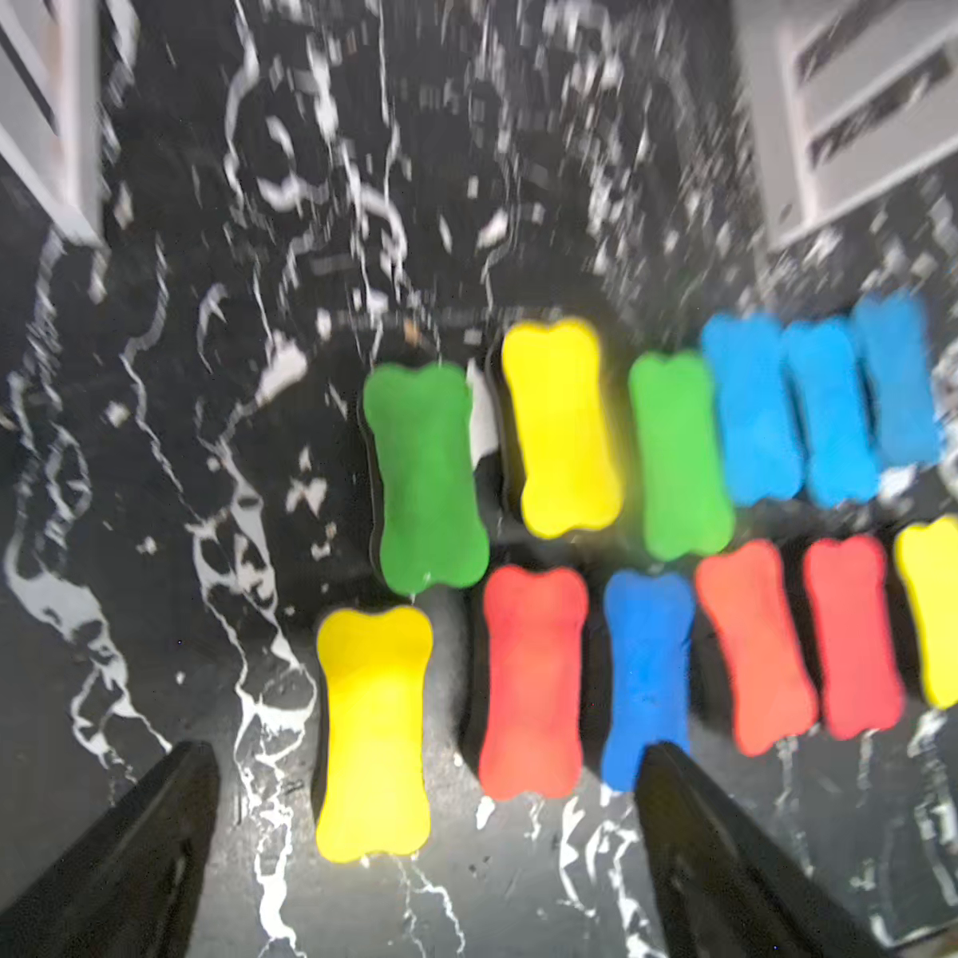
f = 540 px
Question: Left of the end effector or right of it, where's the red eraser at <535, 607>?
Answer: Right.

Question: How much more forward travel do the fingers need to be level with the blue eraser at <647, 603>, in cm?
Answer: Roughly 8.9 centimetres.

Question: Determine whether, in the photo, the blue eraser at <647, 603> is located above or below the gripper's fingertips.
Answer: Above.

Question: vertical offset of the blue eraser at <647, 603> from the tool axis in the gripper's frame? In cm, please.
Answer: Down by 4.0 centimetres.

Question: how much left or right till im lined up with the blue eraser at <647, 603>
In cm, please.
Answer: Right by 7.8 centimetres.

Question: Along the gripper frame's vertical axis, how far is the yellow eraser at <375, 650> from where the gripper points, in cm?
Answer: Down by 3.8 centimetres.

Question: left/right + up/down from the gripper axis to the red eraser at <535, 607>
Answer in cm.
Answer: Right by 3.6 centimetres, then down by 3.6 centimetres.

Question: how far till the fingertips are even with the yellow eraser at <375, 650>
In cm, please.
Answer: Roughly 6.6 centimetres.

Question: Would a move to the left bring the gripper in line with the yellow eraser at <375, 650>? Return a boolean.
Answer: True

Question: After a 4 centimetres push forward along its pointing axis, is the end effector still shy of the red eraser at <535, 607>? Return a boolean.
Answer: True

